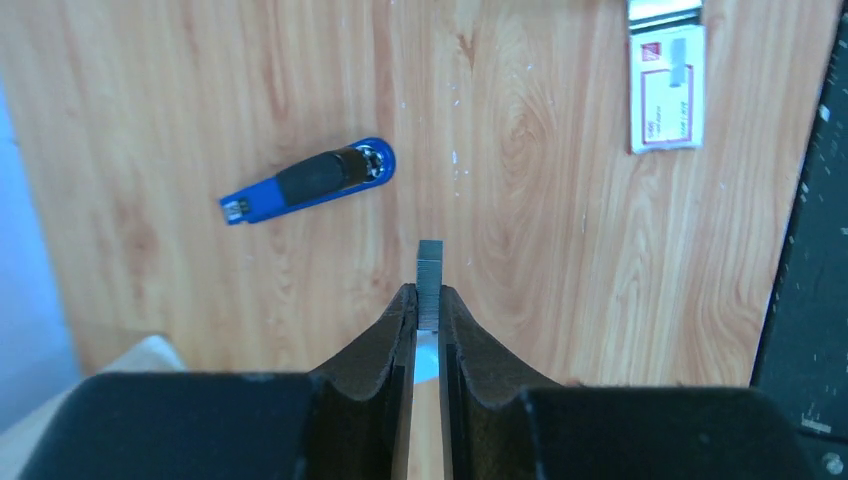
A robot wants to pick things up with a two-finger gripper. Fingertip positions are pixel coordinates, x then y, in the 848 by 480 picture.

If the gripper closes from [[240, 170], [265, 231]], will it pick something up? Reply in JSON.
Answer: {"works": false, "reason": "off_balance"}

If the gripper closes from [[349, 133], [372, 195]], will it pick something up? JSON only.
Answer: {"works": false, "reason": "off_balance"}

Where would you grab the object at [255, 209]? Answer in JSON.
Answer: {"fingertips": [[284, 159], [305, 216]]}

